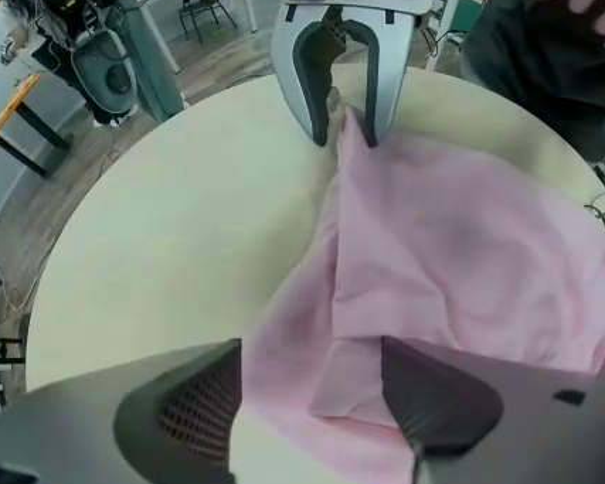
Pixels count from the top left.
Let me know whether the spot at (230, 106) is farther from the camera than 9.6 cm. yes
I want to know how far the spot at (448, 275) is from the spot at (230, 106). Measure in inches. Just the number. 10.5
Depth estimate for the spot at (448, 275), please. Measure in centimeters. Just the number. 13.4
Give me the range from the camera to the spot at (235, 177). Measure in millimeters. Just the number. 179
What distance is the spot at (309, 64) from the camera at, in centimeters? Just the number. 13.2
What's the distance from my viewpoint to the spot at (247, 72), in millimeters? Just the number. 1366
